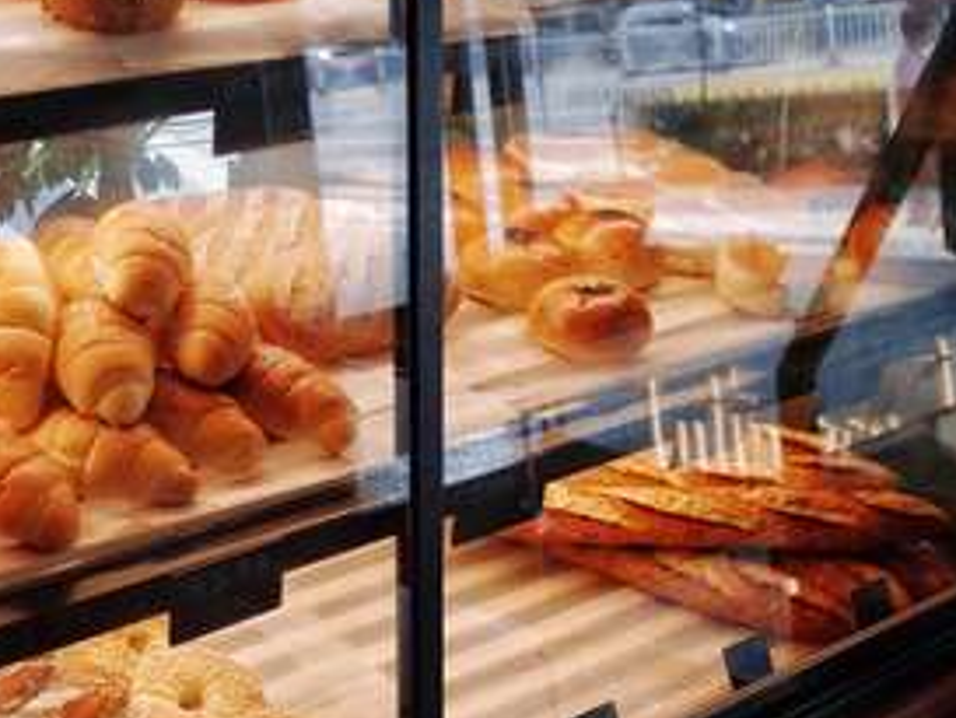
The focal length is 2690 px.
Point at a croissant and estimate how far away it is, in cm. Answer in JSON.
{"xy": [8, 327], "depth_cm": 174.1}
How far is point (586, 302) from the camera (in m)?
2.08
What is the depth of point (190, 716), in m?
1.94
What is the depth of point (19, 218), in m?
1.83
